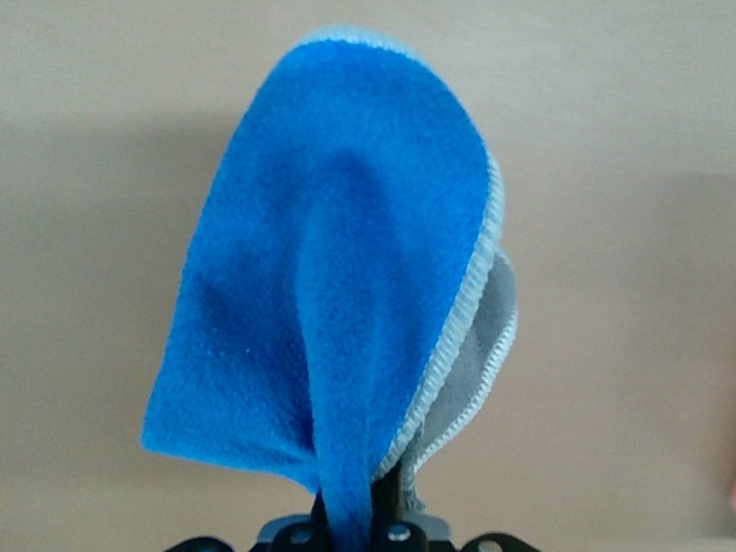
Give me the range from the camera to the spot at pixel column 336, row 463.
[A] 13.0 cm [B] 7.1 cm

[A] 13.0 cm

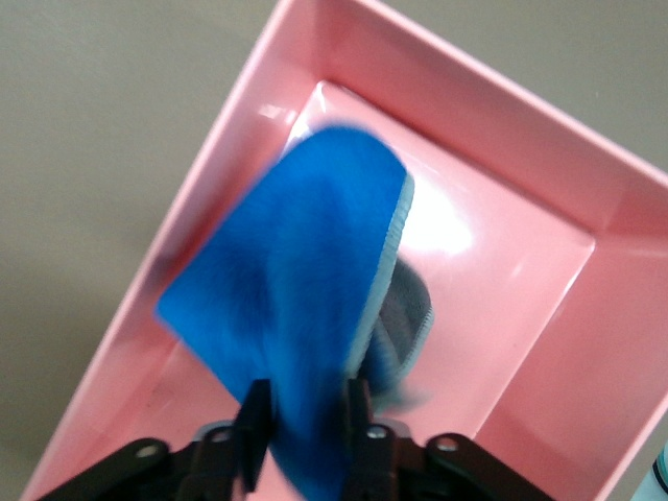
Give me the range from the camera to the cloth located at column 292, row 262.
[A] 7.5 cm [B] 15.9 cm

[B] 15.9 cm

